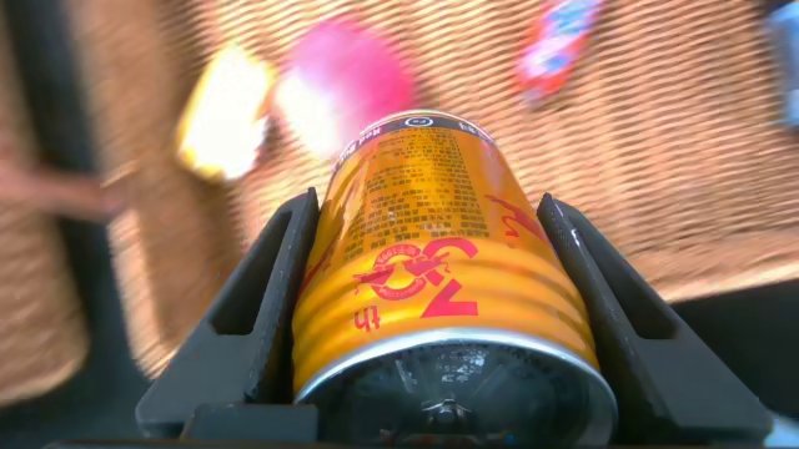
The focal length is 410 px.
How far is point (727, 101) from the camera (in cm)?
23.3
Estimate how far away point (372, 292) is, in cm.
7.6
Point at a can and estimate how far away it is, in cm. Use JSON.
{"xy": [440, 301], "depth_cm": 7.1}
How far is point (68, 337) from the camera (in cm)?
25.8
